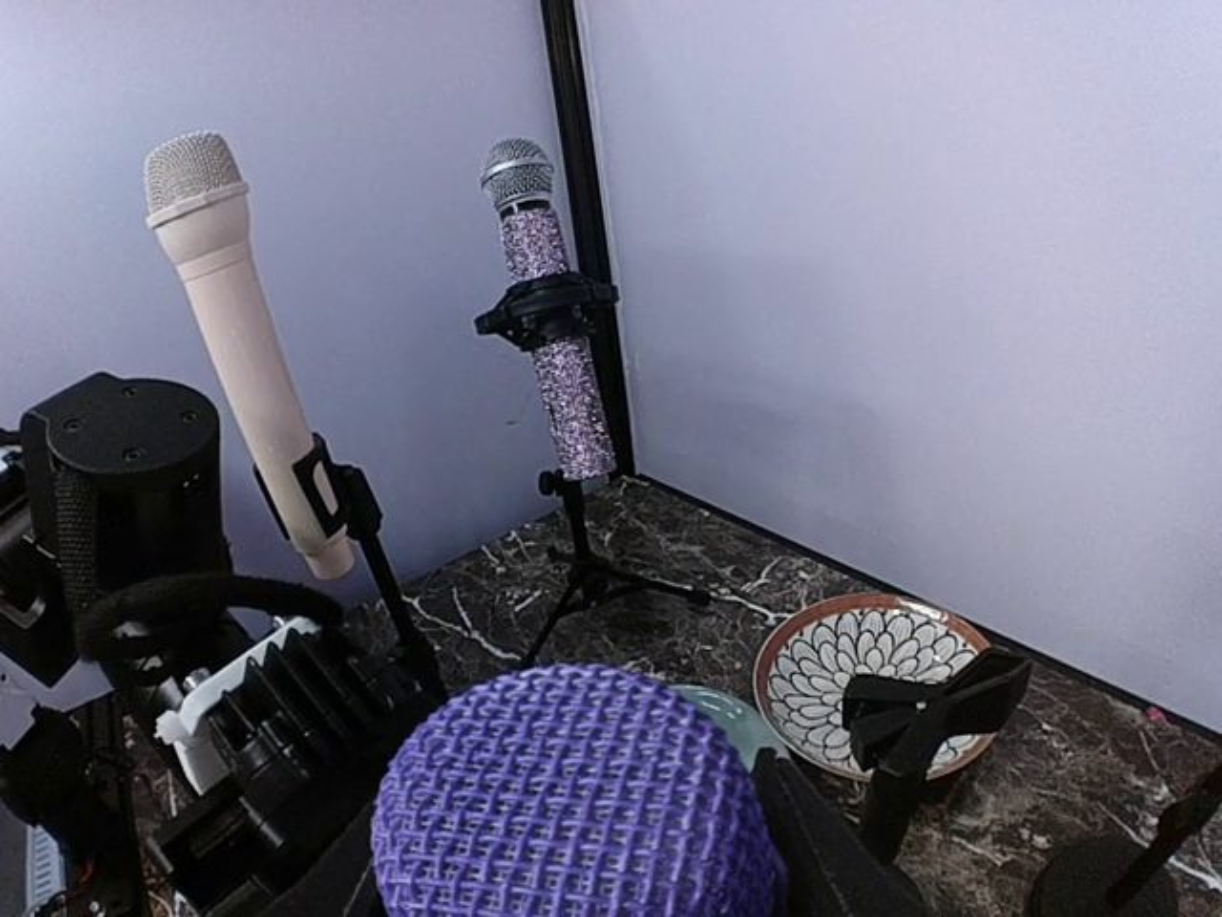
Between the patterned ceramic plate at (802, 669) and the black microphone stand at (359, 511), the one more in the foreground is the black microphone stand.
